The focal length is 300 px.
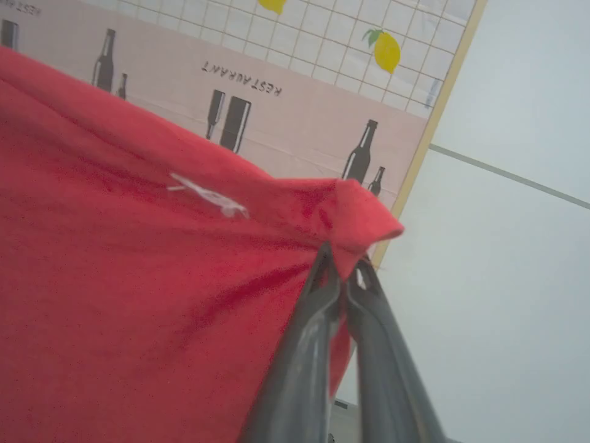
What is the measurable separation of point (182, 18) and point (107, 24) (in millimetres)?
174

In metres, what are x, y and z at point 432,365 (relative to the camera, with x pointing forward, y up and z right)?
(0.862, -0.429, 0.410)

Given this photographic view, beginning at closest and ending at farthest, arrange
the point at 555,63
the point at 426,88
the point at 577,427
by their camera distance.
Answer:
the point at 426,88, the point at 555,63, the point at 577,427

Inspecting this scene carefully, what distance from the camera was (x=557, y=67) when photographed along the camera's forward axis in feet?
2.119

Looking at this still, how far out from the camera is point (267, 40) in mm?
660

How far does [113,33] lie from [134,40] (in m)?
0.052

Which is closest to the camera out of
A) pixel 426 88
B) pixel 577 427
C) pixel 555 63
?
pixel 426 88

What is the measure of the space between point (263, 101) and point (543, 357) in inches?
40.14

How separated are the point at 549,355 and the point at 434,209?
550 millimetres

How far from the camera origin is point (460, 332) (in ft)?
2.703

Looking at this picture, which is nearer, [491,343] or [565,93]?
[565,93]

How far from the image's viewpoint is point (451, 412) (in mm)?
878

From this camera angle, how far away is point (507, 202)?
0.730 m

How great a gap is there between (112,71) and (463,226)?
0.922m

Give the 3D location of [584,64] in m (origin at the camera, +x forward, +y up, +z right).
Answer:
(0.631, 0.380, 0.693)

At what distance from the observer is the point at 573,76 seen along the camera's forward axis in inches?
25.26

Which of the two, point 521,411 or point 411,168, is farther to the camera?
point 521,411

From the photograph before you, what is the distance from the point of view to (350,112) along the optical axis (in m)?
0.636

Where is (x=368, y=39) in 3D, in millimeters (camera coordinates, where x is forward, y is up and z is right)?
(625, 385, 155)

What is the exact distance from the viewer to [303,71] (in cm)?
65.1

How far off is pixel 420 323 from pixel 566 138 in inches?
24.43

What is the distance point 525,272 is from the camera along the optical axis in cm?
75.2

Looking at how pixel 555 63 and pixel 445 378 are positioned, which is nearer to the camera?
pixel 555 63
